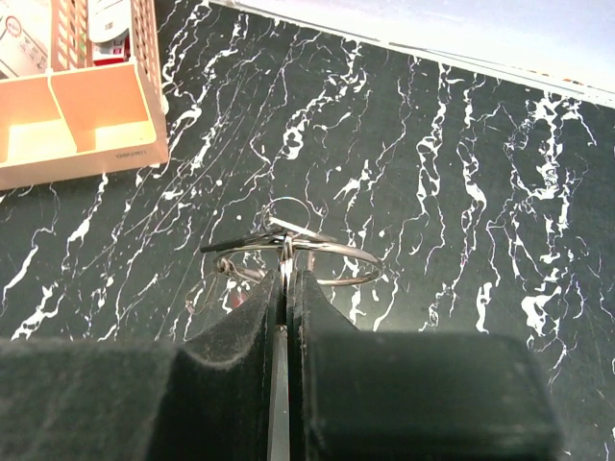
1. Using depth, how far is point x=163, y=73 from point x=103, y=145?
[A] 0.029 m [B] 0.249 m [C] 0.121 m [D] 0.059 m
C
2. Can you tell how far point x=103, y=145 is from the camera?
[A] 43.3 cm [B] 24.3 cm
A
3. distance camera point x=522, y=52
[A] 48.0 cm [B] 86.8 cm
A
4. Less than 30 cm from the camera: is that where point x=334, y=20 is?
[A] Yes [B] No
B
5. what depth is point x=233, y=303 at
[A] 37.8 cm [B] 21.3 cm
A
